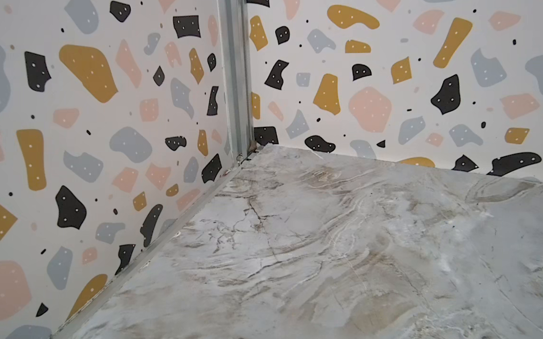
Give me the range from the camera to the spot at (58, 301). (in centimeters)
28.9 cm

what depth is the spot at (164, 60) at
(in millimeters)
404 mm

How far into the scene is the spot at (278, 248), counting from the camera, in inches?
12.6 in

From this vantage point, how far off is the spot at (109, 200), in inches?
13.5 in

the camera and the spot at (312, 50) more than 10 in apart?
yes

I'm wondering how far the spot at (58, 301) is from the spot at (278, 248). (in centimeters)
23.0 cm

